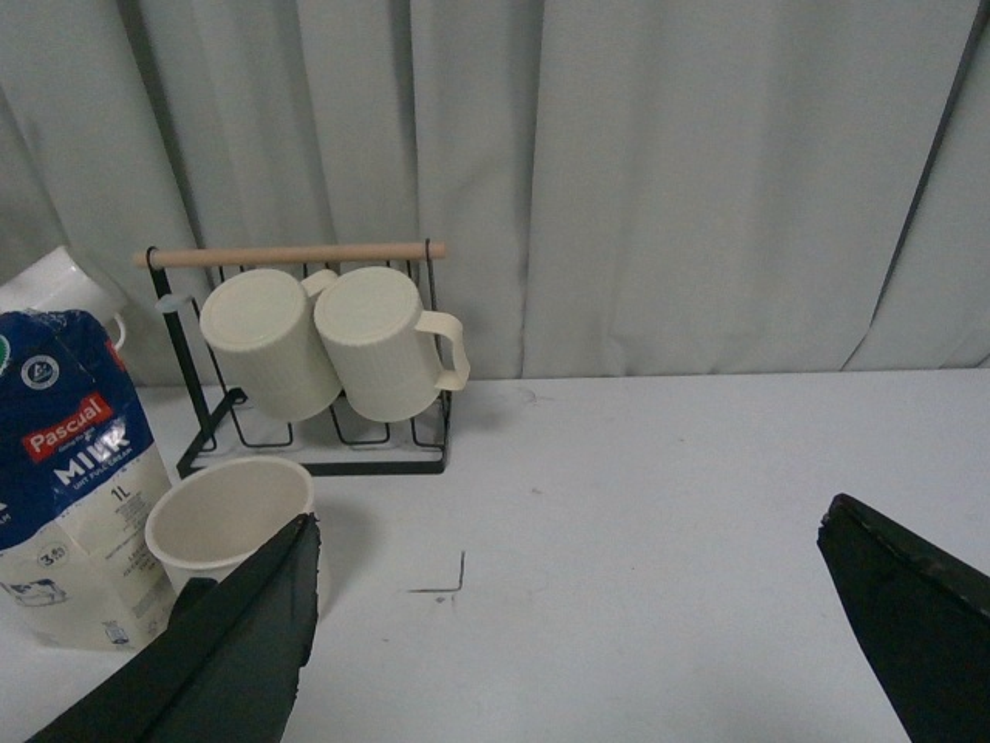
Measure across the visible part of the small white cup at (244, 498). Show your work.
Actual span: about 9.5 cm
Edges: (160, 561), (293, 462)
Span in the image = sqrt((293 - 160)^2 + (561 - 462)^2) = 166 px
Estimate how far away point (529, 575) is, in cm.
42.9
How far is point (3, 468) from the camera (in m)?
0.296
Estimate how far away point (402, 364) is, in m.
0.435
